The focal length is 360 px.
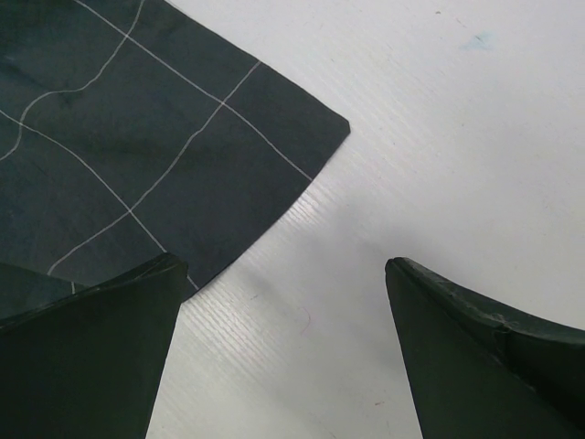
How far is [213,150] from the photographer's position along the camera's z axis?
0.739 ft

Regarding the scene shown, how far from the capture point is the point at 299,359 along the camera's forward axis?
0.218m

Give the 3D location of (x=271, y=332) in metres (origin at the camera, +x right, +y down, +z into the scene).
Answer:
(-0.012, 0.071, 0.220)

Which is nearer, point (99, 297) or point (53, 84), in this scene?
point (99, 297)

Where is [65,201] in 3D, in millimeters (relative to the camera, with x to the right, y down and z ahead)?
(-148, -10, 234)

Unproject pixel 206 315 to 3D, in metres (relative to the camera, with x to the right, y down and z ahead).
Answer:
(-0.053, 0.062, 0.224)

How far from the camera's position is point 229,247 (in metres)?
0.223

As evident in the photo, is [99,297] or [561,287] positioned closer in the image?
[99,297]

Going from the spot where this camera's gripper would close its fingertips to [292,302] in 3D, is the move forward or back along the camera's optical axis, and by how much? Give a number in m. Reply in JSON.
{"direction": "forward", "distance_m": 0.069}

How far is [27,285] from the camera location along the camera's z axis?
236 mm

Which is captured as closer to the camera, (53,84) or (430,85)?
(430,85)

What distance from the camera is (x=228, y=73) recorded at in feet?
0.741

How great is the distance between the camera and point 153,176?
0.229 metres

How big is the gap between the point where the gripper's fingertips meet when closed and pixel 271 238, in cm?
7.2

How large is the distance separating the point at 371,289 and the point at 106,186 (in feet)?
0.591

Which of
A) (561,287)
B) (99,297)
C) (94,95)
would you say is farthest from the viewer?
(94,95)

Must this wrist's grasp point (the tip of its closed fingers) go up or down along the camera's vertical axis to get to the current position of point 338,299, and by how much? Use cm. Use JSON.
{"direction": "down", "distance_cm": 3.1}

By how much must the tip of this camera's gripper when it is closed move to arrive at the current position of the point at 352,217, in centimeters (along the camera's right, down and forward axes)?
(4.0, -1.8, 6.7)

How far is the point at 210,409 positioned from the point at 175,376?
3.0 centimetres

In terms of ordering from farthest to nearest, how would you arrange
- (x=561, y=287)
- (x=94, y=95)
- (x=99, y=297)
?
(x=94, y=95)
(x=561, y=287)
(x=99, y=297)

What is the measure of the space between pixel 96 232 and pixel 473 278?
0.235 m

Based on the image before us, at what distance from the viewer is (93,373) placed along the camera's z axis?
80mm

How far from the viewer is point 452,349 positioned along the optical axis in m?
0.090

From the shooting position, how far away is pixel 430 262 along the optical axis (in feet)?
0.694

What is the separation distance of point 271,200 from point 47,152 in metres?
0.152

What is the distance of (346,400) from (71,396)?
179 mm

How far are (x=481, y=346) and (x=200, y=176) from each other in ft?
0.609
